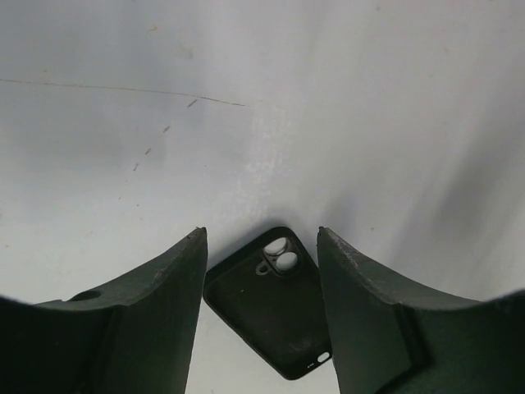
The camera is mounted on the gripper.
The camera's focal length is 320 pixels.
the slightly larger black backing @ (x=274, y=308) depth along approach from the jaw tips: 0.4 inches
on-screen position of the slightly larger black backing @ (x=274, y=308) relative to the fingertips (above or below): below
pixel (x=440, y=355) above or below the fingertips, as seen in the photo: below
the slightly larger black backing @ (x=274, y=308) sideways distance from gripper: 0.4 inches to the right
